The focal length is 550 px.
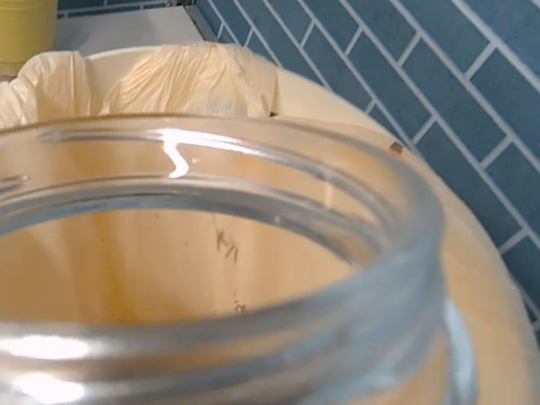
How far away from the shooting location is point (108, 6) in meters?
0.813

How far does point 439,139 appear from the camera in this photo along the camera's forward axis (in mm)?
578

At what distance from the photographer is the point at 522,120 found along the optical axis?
513 millimetres

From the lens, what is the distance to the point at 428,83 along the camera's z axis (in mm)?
573

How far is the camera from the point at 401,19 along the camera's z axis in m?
0.579

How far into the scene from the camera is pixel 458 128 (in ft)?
1.831

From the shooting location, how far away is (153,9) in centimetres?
80.0

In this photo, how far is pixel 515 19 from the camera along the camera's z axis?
0.499 metres
